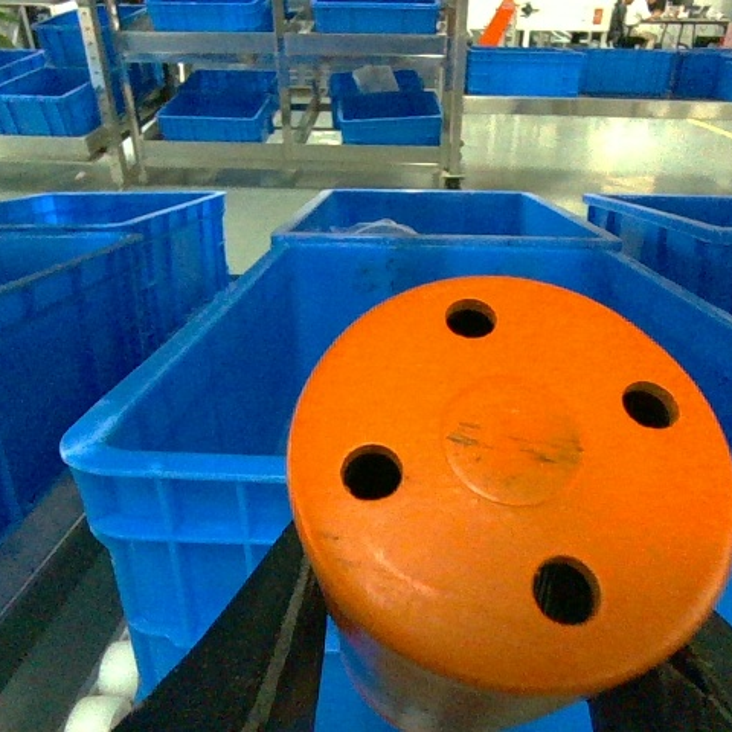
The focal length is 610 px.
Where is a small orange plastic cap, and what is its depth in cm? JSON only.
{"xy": [514, 476], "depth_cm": 6.0}
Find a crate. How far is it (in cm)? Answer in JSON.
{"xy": [176, 461], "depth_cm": 20.0}
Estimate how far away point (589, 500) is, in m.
0.060
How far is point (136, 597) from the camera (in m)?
0.231
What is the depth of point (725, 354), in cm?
36.1
